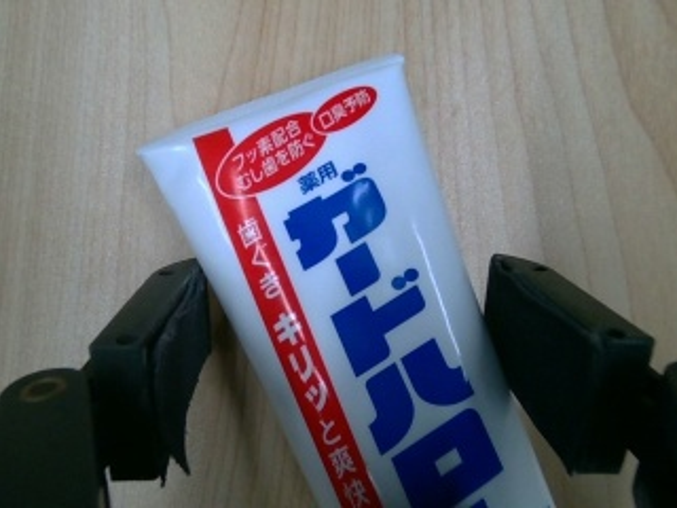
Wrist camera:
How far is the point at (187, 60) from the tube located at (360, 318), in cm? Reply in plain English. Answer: Roughly 7.4 centimetres in a straight line.
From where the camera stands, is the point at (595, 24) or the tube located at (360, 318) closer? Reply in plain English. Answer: The tube located at (360, 318) is nearer the lens.
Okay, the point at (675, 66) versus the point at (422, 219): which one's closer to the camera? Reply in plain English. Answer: It looks like the point at (422, 219) is nearer.
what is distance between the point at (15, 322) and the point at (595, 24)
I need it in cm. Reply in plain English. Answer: About 16.2 centimetres, straight-line.
